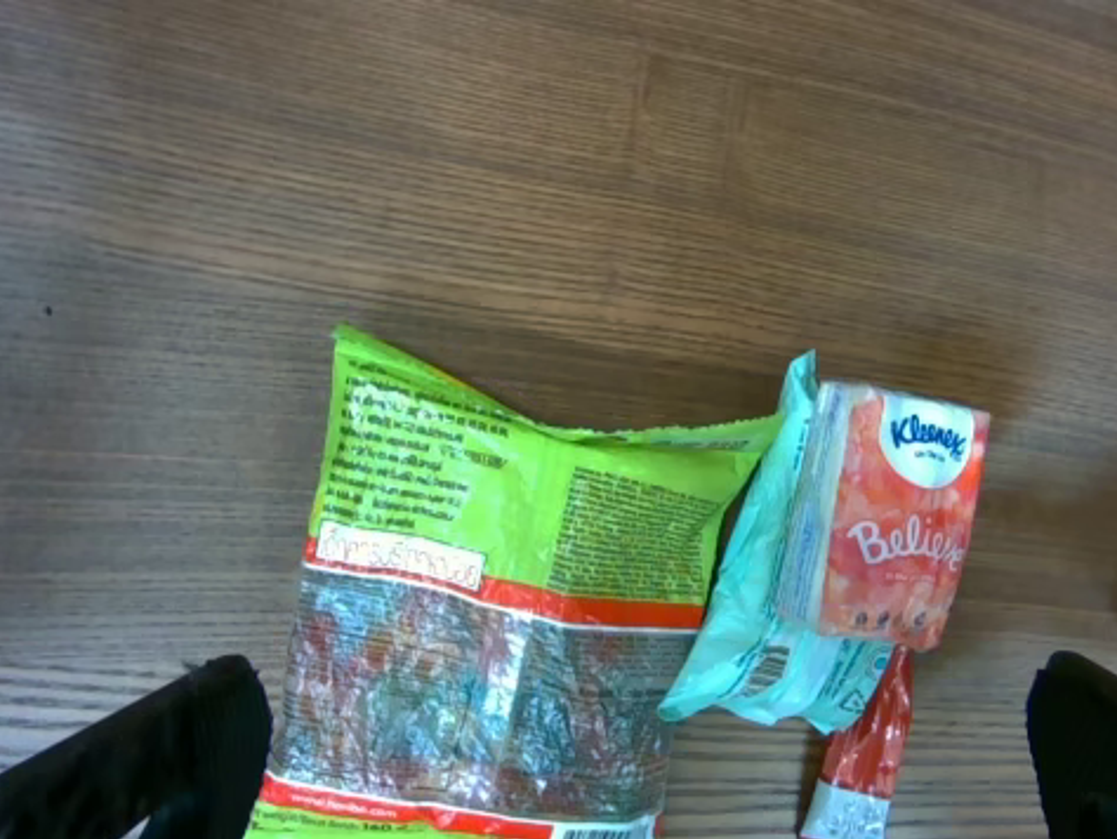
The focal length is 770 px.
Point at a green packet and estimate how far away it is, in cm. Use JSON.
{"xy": [512, 533], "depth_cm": 23.0}
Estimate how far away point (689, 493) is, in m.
0.244
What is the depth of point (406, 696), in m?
0.231
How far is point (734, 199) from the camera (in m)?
0.275
